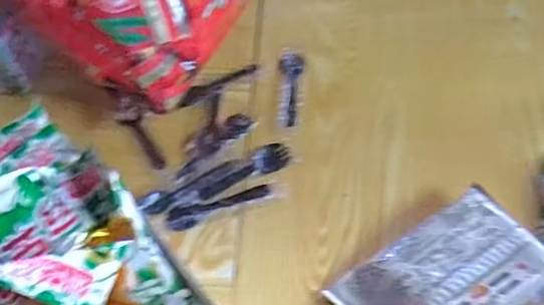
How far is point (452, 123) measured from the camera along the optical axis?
0.648 m

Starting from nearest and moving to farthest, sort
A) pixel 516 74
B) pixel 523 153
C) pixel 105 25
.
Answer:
pixel 105 25
pixel 523 153
pixel 516 74

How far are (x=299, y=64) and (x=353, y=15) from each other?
0.113 meters

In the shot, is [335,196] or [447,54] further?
[447,54]

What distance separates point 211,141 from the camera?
0.644m

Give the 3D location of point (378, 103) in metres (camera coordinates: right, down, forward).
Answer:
(0.124, -0.057, 0.667)

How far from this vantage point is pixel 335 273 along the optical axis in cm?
54.5

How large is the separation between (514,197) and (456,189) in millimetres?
60

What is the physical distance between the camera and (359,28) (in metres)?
0.732

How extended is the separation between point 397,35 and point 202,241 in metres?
0.362

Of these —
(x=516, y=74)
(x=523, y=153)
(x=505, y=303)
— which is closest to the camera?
(x=505, y=303)

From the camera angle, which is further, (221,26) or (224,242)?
(221,26)

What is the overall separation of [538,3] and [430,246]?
40.9cm

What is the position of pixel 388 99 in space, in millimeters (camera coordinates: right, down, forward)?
(137, -62, 671)

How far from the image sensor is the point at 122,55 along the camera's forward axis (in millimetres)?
589

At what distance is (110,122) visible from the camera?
2.214 ft

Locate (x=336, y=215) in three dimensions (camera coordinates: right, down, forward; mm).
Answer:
(66, 64, 586)

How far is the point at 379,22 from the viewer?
0.739 meters

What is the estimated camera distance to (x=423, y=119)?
2.149 ft

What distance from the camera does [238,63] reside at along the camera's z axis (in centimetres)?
70.2

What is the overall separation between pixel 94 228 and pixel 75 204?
2.3 cm

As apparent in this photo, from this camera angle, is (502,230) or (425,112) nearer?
(502,230)

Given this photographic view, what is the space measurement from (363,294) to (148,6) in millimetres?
343
